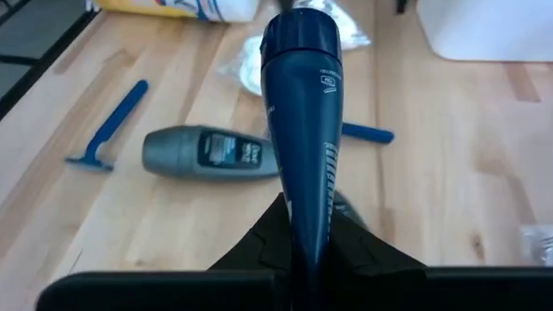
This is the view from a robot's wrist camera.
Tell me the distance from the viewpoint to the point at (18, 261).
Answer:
approximately 223 mm
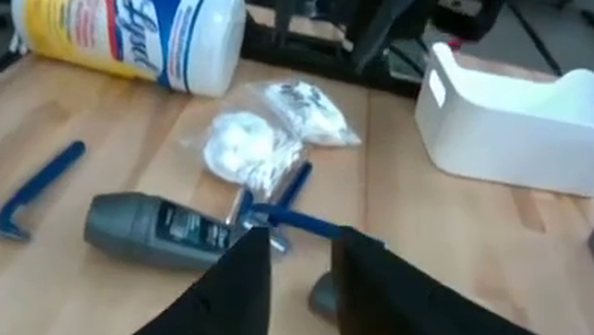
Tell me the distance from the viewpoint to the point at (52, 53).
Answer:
approximately 485 mm
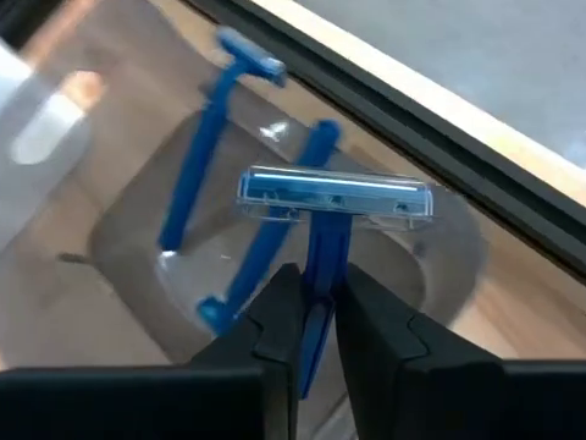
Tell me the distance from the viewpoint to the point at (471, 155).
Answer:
approximately 176 mm
